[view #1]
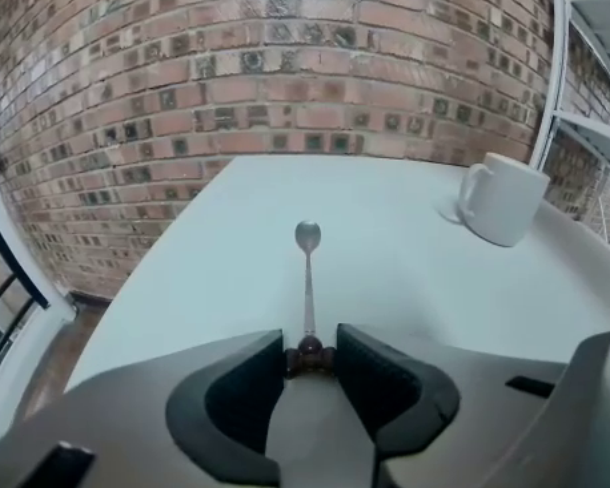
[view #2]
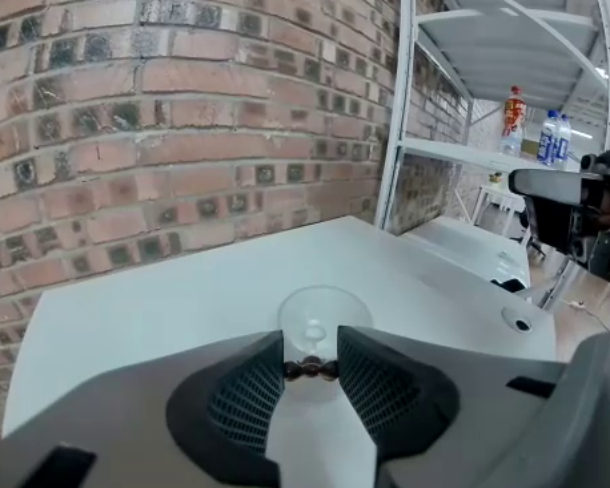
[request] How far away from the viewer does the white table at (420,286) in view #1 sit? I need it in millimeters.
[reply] 148
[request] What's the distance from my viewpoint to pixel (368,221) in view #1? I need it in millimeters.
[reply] 222
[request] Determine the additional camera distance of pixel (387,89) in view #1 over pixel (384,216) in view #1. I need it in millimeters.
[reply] 126
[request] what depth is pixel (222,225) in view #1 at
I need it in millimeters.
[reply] 209
